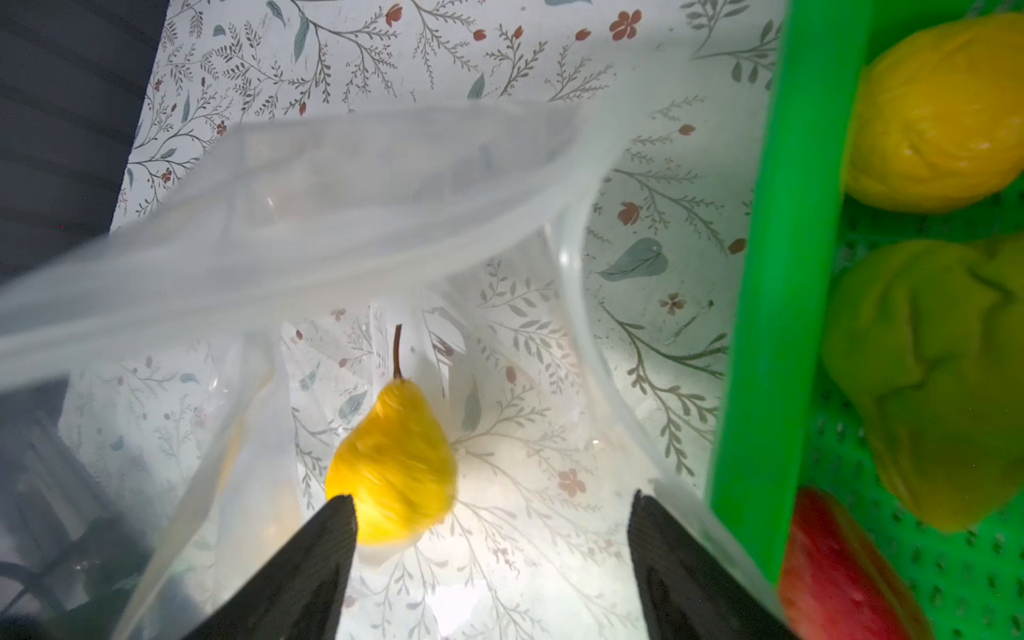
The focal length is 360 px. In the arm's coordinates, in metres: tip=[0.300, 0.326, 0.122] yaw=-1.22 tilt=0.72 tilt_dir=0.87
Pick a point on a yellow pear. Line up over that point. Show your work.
Yellow pear: at (396, 460)
Going straight down, the gripper lands at: (569, 439)
Gap right in the picture ~ -0.055 m
Gap up in the picture ~ 0.002 m
Picture right, in the arm's axes = (cos(yaw), sin(yaw)) = (cos(-1.22), sin(-1.22)) = (0.344, -0.939)
Picture up, in the arm's axes = (-sin(yaw), cos(yaw)) = (0.939, 0.344)
Move = gap right * picture right + gap up * picture up = -0.055 * (0.344, -0.939) + 0.002 * (0.939, 0.344) = (-0.017, 0.052) m
Goal = tip + move = (0.300, 0.326) + (-0.017, 0.052) = (0.283, 0.378) m
Distance to move = sqrt((-0.017)**2 + 0.052**2) = 0.055 m
Lined up already (within 0.02 m)? 0.055 >= 0.02, so no
